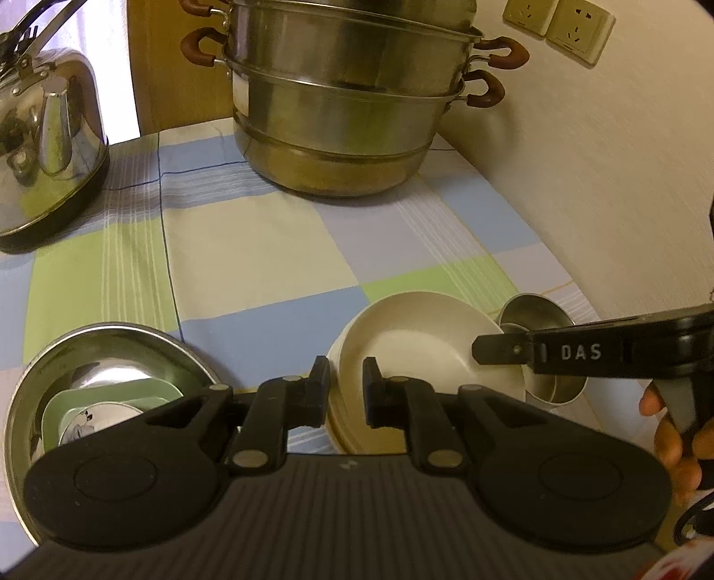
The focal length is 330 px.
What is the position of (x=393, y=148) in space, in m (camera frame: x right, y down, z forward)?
(0.045, -0.138, 0.319)

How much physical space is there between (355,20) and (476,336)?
0.26 metres

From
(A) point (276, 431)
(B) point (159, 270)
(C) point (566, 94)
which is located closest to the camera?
(A) point (276, 431)

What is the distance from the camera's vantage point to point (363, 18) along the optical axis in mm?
205

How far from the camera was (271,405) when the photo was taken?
8.4 centimetres

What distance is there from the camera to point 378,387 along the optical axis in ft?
0.35

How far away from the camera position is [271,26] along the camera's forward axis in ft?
0.71

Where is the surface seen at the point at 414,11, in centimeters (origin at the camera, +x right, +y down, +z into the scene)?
(5.6, -23.2, 20.9)

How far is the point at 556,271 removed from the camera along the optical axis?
387 mm

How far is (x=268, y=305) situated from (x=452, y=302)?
0.513ft

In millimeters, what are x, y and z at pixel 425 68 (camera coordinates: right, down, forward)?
(70, -198, 256)

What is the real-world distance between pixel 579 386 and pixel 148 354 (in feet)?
1.17

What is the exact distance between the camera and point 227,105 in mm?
443

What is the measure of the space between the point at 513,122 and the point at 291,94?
33.8cm

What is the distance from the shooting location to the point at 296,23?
0.692 ft

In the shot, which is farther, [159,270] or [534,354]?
[159,270]

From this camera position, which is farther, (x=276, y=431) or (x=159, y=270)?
(x=159, y=270)

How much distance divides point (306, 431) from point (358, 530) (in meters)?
0.20

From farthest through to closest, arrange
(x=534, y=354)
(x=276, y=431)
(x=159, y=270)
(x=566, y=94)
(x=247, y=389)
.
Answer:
(x=566, y=94) → (x=159, y=270) → (x=247, y=389) → (x=534, y=354) → (x=276, y=431)

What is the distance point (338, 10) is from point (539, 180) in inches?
14.02

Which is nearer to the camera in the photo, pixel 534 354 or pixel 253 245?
pixel 534 354

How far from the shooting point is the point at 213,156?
393 mm

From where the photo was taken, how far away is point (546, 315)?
291mm
